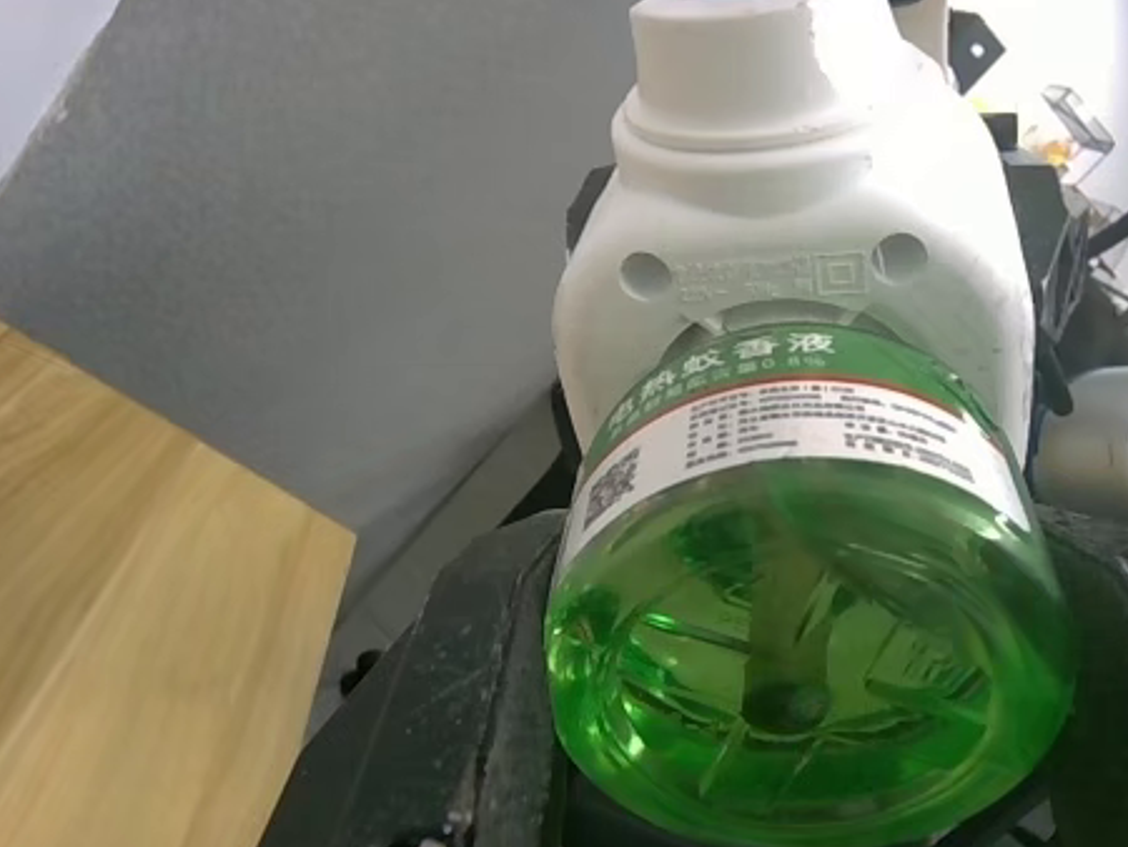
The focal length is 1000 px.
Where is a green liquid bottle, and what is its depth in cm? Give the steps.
Location: (808, 620)
Opposite edges: (548, 610), (1048, 568)
Apparent span = sqrt((1048 - 548)^2 + (610 - 568)^2) = 502 px
Real span: about 3.8 cm
Distance = focal length * real span / apparent span = 1000 * 3.8 / 502 = 7.6 cm
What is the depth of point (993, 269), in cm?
9.7
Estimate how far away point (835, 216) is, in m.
0.095
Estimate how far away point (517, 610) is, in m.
0.075
